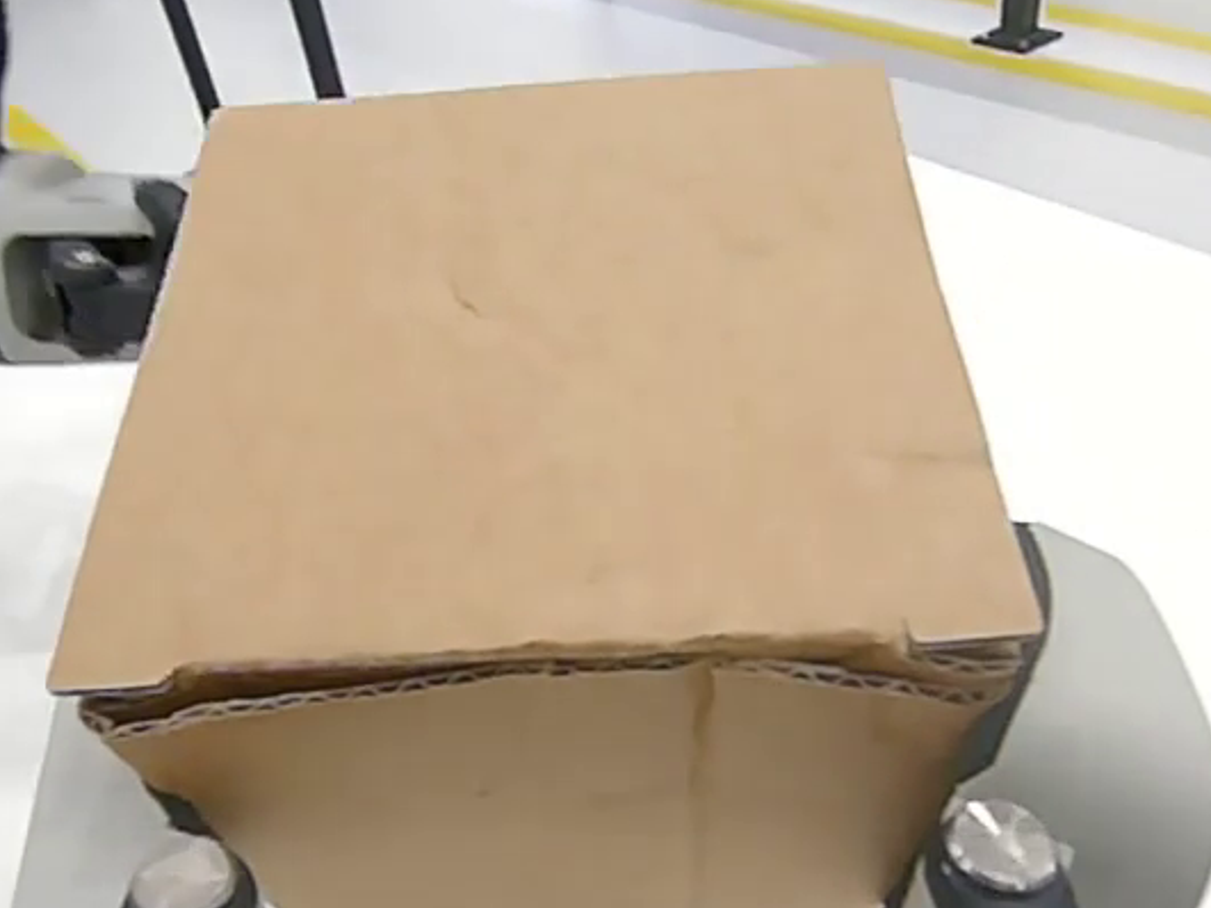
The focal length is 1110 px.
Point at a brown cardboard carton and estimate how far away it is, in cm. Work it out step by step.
Location: (550, 546)
Edge pixels: (96, 514), (999, 499)
Size in the image = √((999 − 96)² + (514 − 499)²) = 903 px
Physical size ≈ 7.4 cm
Distance = focal length × physical size ÷ size in the image = 1110 × 7.4 ÷ 903 = 9.1 cm
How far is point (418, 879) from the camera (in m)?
0.12
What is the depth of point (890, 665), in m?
0.08
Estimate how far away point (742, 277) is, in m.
0.10
